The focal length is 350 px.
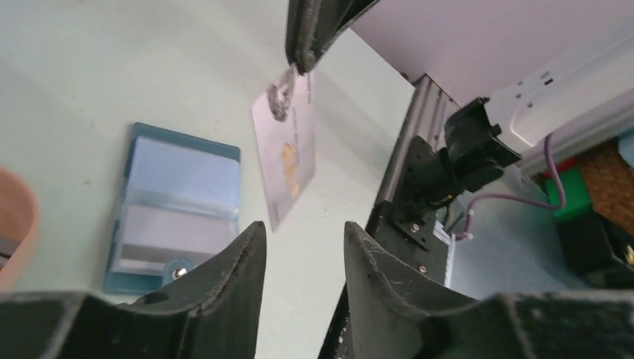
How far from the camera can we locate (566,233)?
0.700m

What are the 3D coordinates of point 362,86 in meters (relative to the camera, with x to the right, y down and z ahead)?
(0.074, -0.151, 0.581)

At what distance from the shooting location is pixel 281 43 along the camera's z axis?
0.512m

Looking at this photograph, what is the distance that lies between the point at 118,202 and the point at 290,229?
0.162 meters

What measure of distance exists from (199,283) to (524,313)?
0.068 m

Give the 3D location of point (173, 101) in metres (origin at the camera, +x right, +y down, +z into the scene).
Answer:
(-0.148, -0.080, 0.361)

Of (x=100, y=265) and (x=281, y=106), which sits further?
(x=100, y=265)

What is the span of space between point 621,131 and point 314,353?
0.687 m

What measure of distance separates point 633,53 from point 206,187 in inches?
15.44

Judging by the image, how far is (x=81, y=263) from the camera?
250 mm

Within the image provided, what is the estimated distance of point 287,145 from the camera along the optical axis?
17.4 cm

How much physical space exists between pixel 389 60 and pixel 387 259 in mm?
708

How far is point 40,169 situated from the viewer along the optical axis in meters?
0.264

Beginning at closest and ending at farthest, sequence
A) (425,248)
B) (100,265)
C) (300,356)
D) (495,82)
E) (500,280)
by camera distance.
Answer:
1. (100,265)
2. (300,356)
3. (425,248)
4. (500,280)
5. (495,82)

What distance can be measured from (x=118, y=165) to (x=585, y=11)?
0.716m

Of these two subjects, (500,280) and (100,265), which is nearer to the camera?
(100,265)

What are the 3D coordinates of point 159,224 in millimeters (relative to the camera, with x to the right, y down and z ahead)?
(-128, 36, 282)

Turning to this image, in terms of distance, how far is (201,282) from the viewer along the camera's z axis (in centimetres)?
8.3

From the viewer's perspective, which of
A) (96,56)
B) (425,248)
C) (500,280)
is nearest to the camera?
(96,56)

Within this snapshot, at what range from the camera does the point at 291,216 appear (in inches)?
14.82

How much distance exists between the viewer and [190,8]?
44.2 centimetres

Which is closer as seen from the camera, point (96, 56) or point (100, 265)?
point (100, 265)

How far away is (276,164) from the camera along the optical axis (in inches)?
6.66
